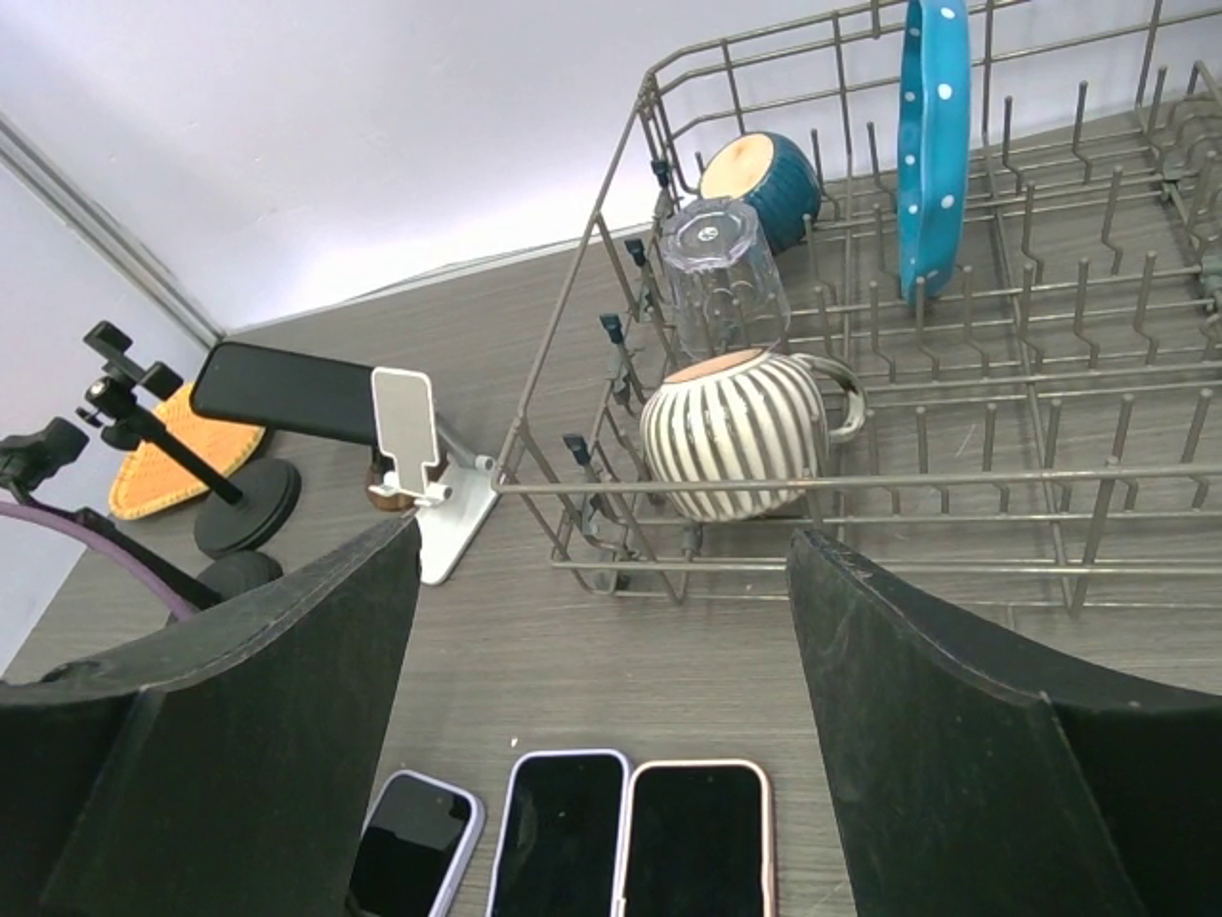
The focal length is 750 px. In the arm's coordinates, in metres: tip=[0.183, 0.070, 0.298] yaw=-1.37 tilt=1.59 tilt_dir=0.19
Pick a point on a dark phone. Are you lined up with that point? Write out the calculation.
Dark phone: pixel (422, 820)
Where the gripper would land, going straight down: (848, 867)
Error right in the image ≈ -0.235 m
Error up in the image ≈ 0.042 m
Image right, in the arm's axes = (cos(yaw), sin(yaw)) = (cos(-1.37), sin(-1.37)) = (0.199, -0.980)
Image up, in the arm's axes = (-sin(yaw), cos(yaw)) = (0.980, 0.199)
Move = error right · image right + error up · image up = -0.235 · (0.199, -0.980) + 0.042 · (0.980, 0.199) = (-0.006, 0.239) m
Goal = tip + move = (0.183, 0.070) + (-0.006, 0.239) = (0.177, 0.309) m
Distance to move = √((-0.006)² + 0.239²) = 0.239 m
Lined up (within 0.02 m)? 0.239 ≥ 0.02, so no
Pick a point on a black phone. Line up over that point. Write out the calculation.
Black phone: pixel (562, 830)
Where the gripper would land, going straight down: (848, 867)
Error right in the image ≈ -0.144 m
Error up in the image ≈ 0.028 m
Image right, in the arm's axes = (cos(yaw), sin(yaw)) = (cos(-1.37), sin(-1.37)) = (0.199, -0.980)
Image up, in the arm's axes = (-sin(yaw), cos(yaw)) = (0.980, 0.199)
Move = error right · image right + error up · image up = -0.144 · (0.199, -0.980) + 0.028 · (0.980, 0.199) = (-0.001, 0.147) m
Goal = tip + move = (0.183, 0.070) + (-0.001, 0.147) = (0.182, 0.217) m
Distance to move = √((-0.001)² + 0.147²) = 0.147 m
Already lined up (within 0.02 m)? 0.147 ≥ 0.02, so no
